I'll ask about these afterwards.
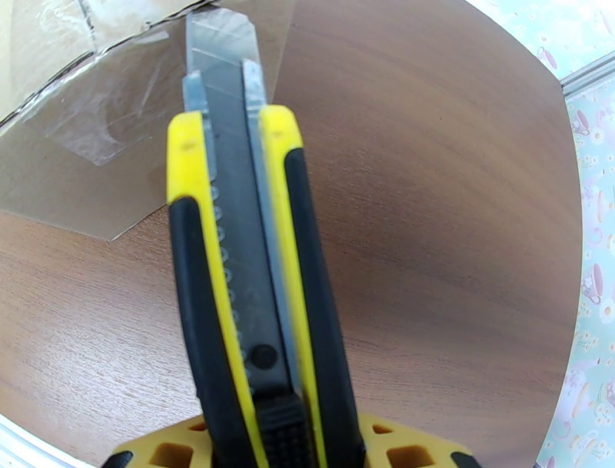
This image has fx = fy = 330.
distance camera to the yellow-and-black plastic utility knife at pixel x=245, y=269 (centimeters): 6
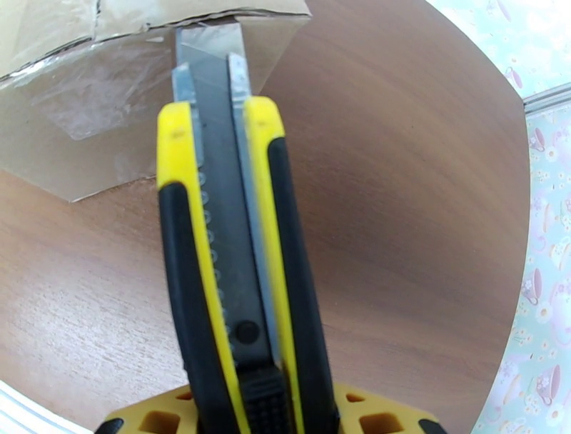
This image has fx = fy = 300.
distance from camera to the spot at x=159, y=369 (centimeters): 20
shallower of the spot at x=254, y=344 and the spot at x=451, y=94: spot at x=254, y=344
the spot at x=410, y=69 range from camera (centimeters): 29
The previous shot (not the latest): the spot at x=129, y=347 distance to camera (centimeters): 20
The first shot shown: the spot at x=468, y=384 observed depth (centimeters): 25
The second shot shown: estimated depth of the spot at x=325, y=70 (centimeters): 25
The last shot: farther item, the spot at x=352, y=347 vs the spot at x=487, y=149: spot at x=487, y=149
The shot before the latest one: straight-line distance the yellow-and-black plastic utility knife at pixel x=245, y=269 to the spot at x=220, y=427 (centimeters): 3
